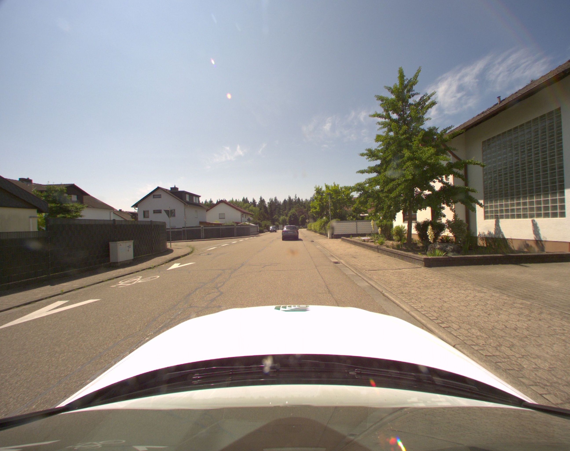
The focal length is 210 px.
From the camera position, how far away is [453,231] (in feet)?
30.9

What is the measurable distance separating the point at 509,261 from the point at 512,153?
18.9 feet

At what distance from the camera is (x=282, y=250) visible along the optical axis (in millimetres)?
13288

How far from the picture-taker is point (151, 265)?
9.12m

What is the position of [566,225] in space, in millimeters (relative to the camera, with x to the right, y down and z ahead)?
(10080, 56, 7741)

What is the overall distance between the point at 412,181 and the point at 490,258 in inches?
152

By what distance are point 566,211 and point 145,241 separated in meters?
18.2

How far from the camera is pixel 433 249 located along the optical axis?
7235 millimetres

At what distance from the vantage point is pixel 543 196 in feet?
27.9

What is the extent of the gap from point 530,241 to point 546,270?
14.7 ft

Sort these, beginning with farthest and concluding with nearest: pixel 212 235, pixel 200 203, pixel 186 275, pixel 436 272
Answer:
pixel 200 203 → pixel 212 235 → pixel 186 275 → pixel 436 272

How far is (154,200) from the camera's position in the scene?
3548cm

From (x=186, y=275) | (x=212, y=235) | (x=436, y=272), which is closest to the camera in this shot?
(x=436, y=272)

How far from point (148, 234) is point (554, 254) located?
16944mm

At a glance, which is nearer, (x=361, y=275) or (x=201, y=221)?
(x=361, y=275)

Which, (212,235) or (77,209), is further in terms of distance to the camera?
(212,235)

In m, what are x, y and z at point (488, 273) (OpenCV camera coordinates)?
(5.39, 1.31, 5.77)

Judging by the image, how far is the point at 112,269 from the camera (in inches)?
332

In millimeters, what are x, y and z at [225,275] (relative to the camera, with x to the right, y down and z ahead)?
(-1985, 1595, 6687)

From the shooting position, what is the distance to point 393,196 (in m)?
9.67

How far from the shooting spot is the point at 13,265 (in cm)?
598

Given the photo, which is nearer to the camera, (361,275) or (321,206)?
(361,275)

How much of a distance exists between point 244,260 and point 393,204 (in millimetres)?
7372
